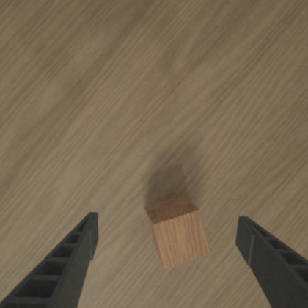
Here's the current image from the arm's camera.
the cube sideways correction	right 1.3 cm
forward gap from the gripper tips along the gripper's pointing direction to the cube	5.2 cm
Tool tip up/down in camera frame to the cube	down
